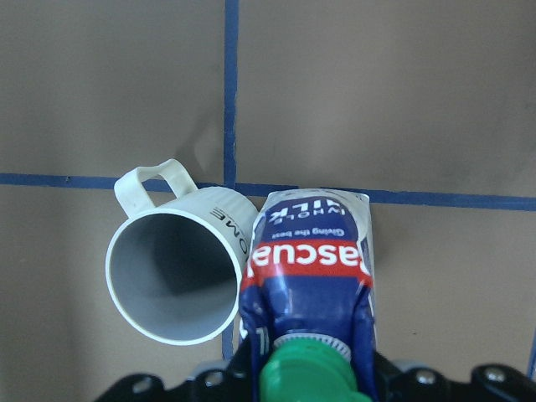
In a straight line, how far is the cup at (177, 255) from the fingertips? Around 157 millimeters, I'd say.
